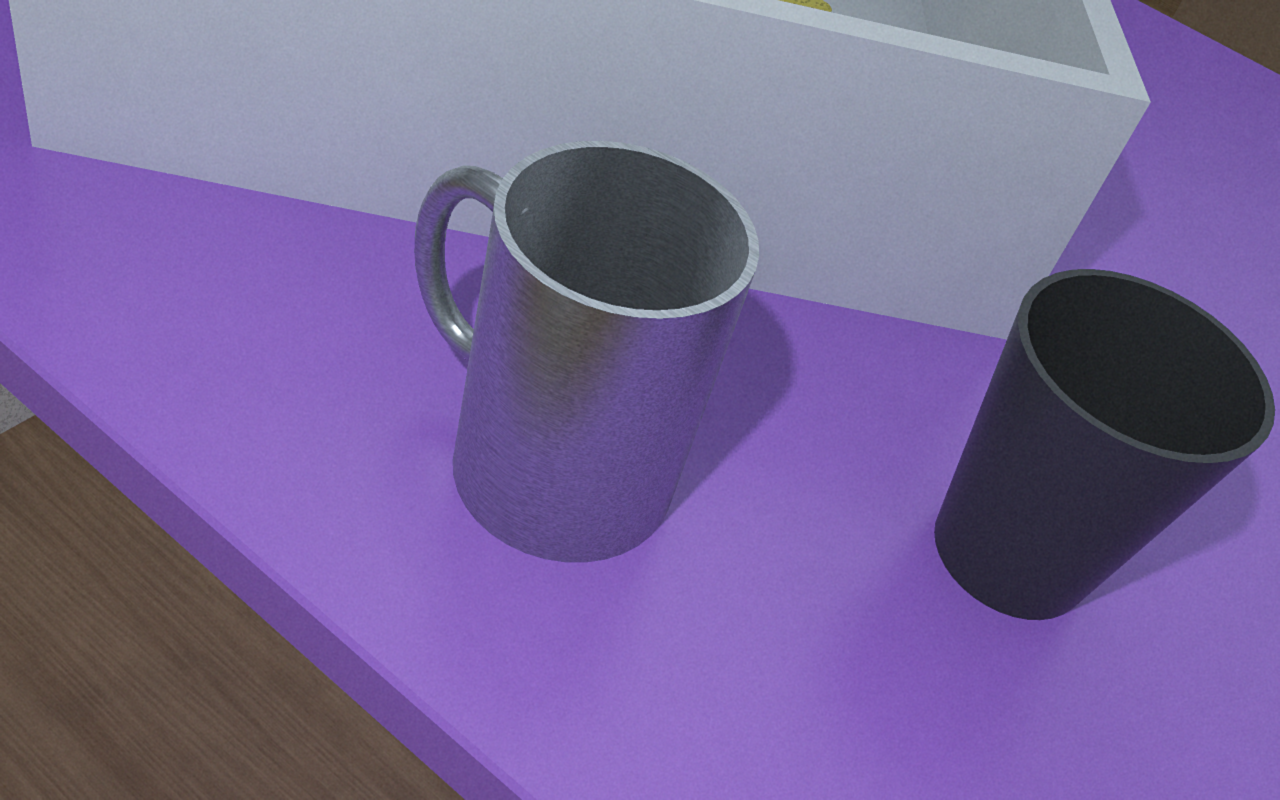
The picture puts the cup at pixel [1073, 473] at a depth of 37.9 cm.
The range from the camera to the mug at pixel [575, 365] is 35.2 cm.
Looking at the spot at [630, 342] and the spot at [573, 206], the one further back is the spot at [573, 206].
